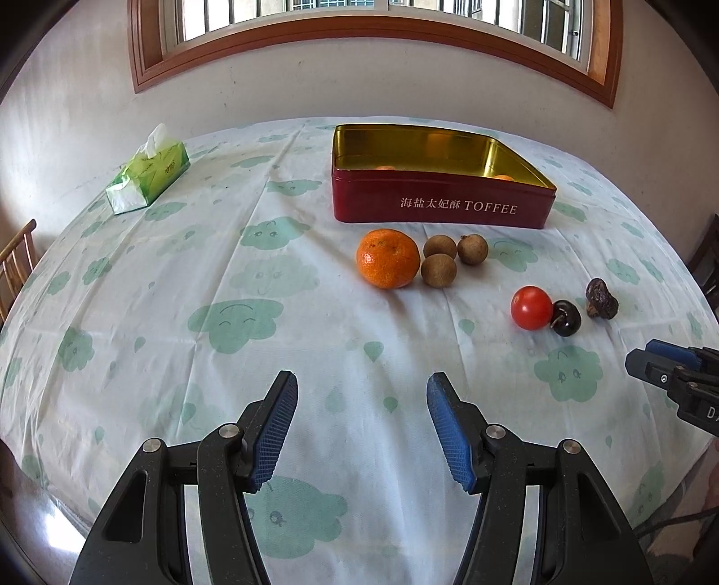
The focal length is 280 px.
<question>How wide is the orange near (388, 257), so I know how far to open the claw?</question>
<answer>~1.6 inches</answer>
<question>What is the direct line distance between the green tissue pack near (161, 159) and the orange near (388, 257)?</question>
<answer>~15.8 inches</answer>
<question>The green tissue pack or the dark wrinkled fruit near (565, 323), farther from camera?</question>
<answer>the green tissue pack</answer>
